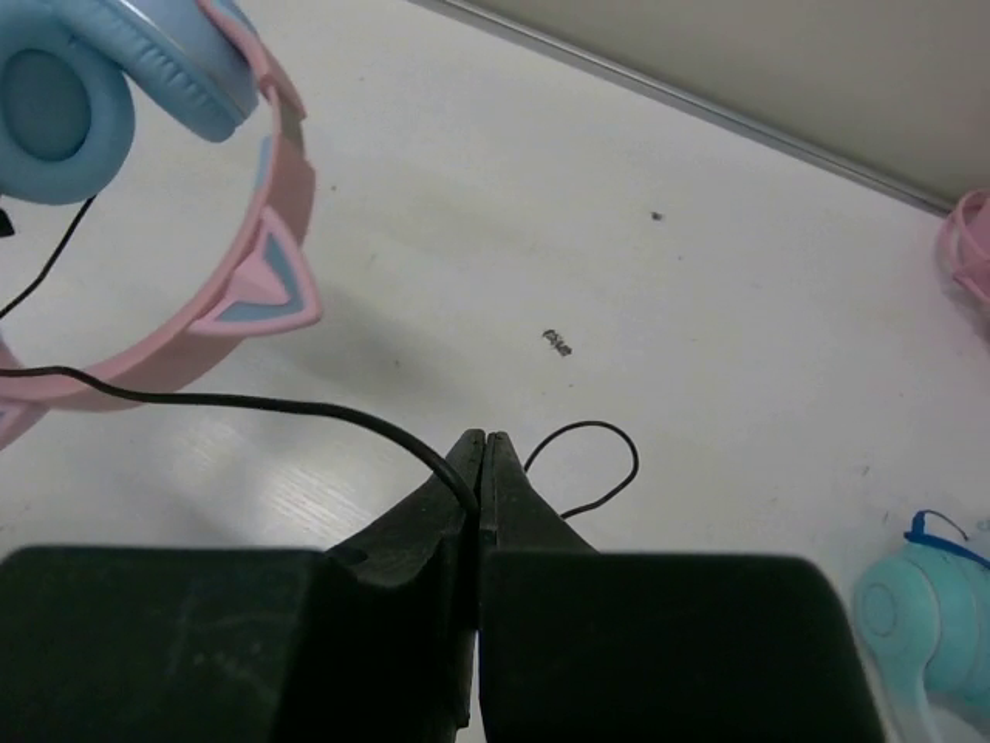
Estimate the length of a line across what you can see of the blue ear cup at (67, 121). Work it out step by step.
Actual span ≈ 7.1 cm
Opposite edges: (67, 31), (67, 202)
Span in the image = 202 − 31 = 171 px
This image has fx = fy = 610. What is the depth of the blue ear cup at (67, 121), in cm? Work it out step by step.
Depth = focal length × actual span ÷ span in the image = 610 × 7.1 ÷ 171 = 25.3 cm
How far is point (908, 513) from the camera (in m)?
0.460
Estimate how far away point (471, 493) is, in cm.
10.0
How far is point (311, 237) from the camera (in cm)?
52.6
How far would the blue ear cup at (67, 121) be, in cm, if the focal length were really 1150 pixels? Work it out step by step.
Depth = focal length × actual span ÷ span in the image = 1150 × 7.1 ÷ 171 = 47.7 cm
